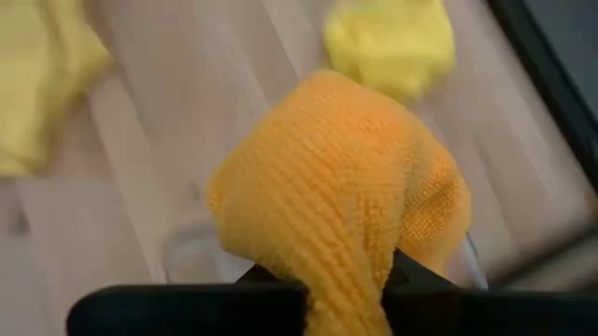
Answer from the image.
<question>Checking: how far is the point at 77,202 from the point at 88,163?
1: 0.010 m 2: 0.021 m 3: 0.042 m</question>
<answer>3: 0.042 m</answer>
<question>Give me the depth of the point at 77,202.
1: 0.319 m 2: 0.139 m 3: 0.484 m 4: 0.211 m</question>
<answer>1: 0.319 m</answer>
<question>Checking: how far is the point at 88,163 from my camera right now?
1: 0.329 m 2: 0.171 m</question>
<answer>1: 0.329 m</answer>
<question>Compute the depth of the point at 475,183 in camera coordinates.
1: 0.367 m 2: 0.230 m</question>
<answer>1: 0.367 m</answer>
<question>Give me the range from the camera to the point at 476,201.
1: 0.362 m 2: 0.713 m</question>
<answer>1: 0.362 m</answer>
